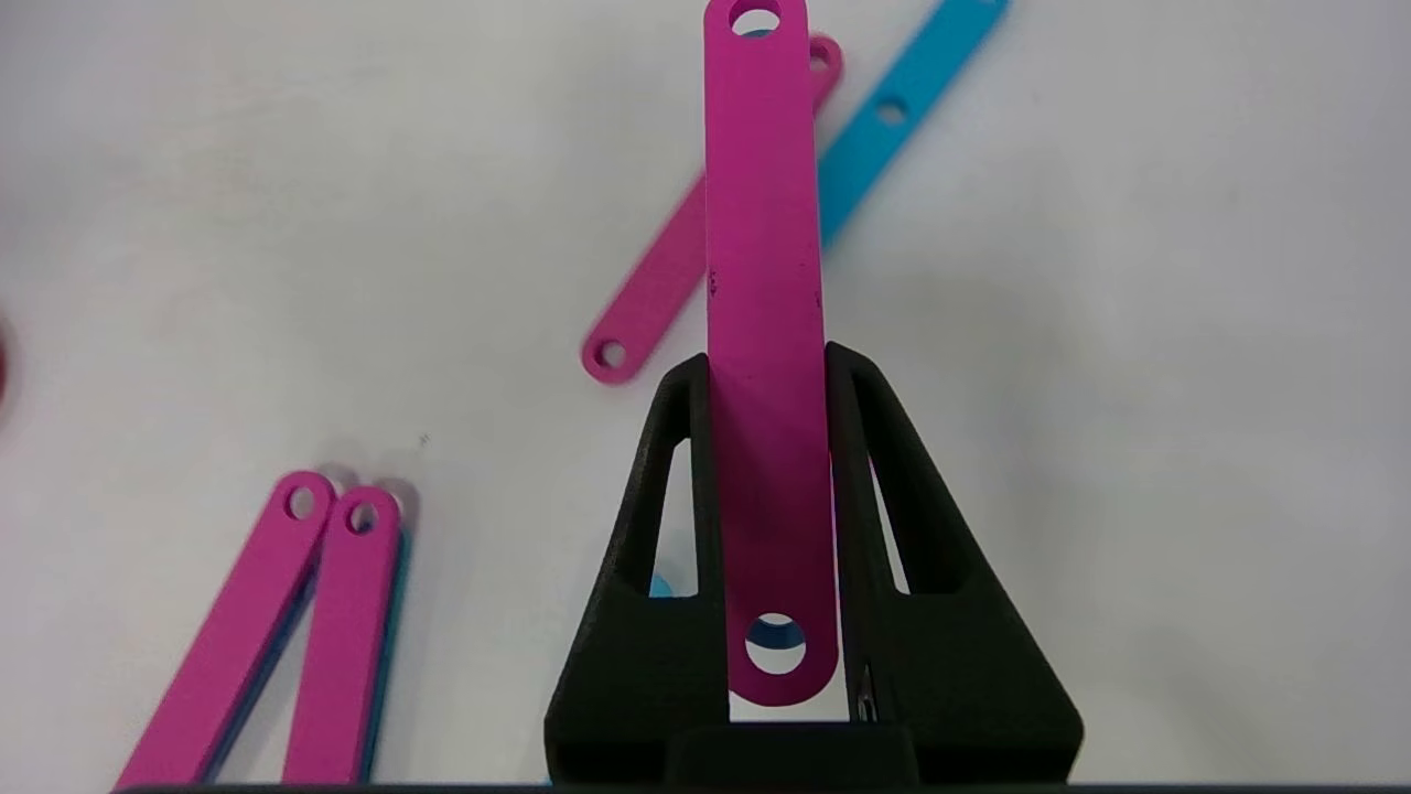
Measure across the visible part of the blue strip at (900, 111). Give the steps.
True span ≈ 1.7 cm
Edge pixels: (874, 91), (918, 124)
Span in the image = √((918 - 874)² + (124 - 91)²) = 55 px
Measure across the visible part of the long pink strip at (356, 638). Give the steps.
True span ≈ 2.0 cm
Edge pixels: (310, 631), (382, 643)
Span in the image = √((382 - 310)² + (643 - 631)²) = 73 px
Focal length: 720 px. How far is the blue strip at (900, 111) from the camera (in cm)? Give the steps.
Distance = focal length × true span / span in the image = 720 × 1.7 / 55 = 22.3 cm
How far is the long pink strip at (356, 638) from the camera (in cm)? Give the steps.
Distance = focal length × true span / span in the image = 720 × 2.0 / 73 = 19.7 cm
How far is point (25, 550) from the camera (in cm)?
22.4
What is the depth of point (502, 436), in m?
0.21
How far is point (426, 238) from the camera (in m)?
0.23
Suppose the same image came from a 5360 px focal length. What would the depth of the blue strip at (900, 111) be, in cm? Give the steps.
Distance = focal length × true span / span in the image = 5360 × 1.7 / 55 = 165.7 cm
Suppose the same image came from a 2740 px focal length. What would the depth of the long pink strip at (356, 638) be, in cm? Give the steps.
Distance = focal length × true span / span in the image = 2740 × 2.0 / 73 = 75.1 cm
